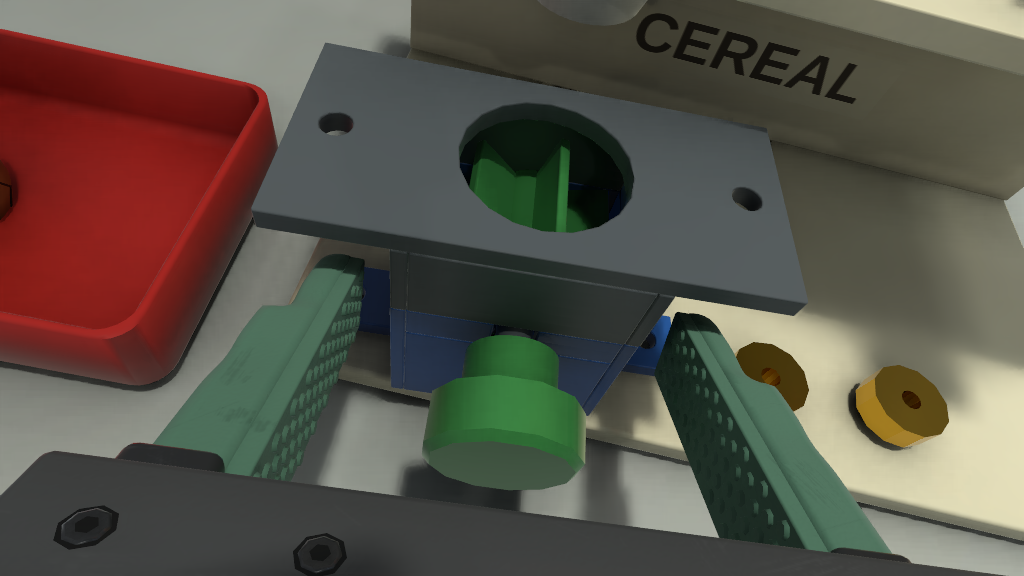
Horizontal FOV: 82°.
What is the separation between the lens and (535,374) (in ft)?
0.450

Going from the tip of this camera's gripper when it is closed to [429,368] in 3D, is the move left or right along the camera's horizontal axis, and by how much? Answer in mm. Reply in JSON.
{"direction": "left", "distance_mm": 25}

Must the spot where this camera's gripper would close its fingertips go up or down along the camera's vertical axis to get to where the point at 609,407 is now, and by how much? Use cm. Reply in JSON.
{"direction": "down", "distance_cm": 3.1}

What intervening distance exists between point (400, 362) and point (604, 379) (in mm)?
59

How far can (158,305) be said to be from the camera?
0.552 ft

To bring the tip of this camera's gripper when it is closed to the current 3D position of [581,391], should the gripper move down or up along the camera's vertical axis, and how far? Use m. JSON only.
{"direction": "down", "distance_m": 0.023}

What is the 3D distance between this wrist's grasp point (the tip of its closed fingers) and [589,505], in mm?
74

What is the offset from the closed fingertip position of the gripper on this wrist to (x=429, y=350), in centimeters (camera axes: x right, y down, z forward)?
(-2.4, 0.9, 1.0)

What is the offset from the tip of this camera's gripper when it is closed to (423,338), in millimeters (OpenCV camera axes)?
(-25, 6, 5)

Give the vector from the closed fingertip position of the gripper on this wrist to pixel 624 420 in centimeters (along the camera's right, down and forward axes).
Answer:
(3.5, 3.5, 4.0)

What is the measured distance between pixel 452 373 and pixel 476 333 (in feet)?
0.085

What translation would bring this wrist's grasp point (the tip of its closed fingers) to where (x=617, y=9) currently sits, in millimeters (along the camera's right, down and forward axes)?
(28, -84, 10)

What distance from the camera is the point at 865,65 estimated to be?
248mm

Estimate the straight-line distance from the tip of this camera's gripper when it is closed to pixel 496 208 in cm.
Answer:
3.2

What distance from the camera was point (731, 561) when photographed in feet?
0.210

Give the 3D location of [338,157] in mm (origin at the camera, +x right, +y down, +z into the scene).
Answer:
(-38, -29, 131)

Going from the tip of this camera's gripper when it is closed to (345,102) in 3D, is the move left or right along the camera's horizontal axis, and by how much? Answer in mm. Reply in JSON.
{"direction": "left", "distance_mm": 41}

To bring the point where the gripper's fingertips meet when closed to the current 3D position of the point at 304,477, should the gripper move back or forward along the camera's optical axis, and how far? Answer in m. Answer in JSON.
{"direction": "forward", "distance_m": 0.026}

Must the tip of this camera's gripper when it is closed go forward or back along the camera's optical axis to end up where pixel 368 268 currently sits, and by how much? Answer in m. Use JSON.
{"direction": "forward", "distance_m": 0.049}
